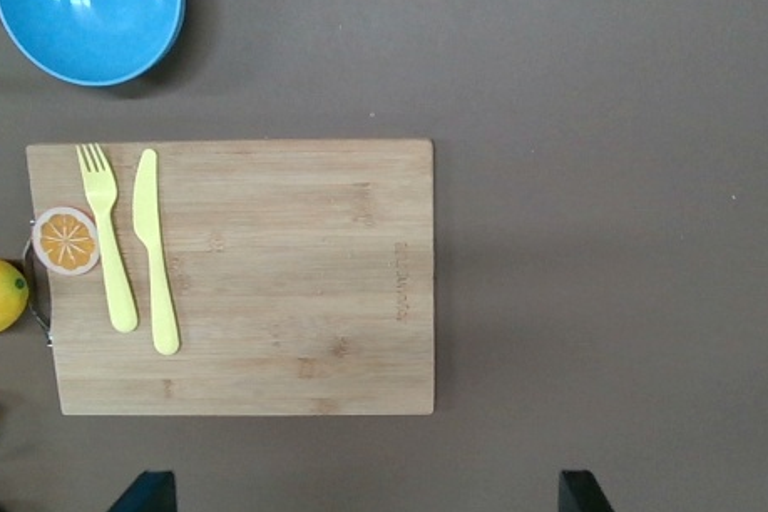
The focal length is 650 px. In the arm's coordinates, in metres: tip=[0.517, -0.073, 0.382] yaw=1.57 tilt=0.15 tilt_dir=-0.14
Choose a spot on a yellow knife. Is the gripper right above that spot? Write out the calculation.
Yellow knife: pixel (146, 194)
Where the gripper would land: (406, 208)
Offset right in the image ≈ -0.211 m
Offset up in the image ≈ 0.016 m
Image right, in the arm's axes = (cos(yaw), sin(yaw)) = (cos(1.57), sin(1.57)) = (0.001, 1.000)
Image up, in the arm's axes = (-sin(yaw), cos(yaw)) = (-1.000, 0.001)
Move = offset right × image right + offset up × image up = -0.211 × (0.001, 1.000) + 0.016 × (-1.000, 0.001) = (-0.016, -0.211) m
Target = tip + move = (0.517, -0.073) + (-0.016, -0.211) = (0.501, -0.284) m
Length of the move = √((-0.016)² + (-0.211)²) = 0.212 m
Lined up (within 0.02 m)? 0.212 ≥ 0.02, so no
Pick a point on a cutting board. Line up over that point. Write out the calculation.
Cutting board: pixel (298, 241)
Where the gripper would land: (406, 208)
Offset right in the image ≈ -0.090 m
Offset up in the image ≈ -0.026 m
Image right, in the arm's axes = (cos(yaw), sin(yaw)) = (cos(1.57), sin(1.57)) = (0.001, 1.000)
Image up, in the arm's axes = (-sin(yaw), cos(yaw)) = (-1.000, 0.001)
Move = offset right × image right + offset up × image up = -0.090 × (0.001, 1.000) + (-0.026) × (-1.000, 0.001) = (0.026, -0.090) m
Target = tip + move = (0.517, -0.073) + (0.026, -0.090) = (0.543, -0.163) m
Length of the move = √(0.026² + (-0.090)²) = 0.094 m
Lined up already (within 0.02 m)? 0.094 ≥ 0.02, so no
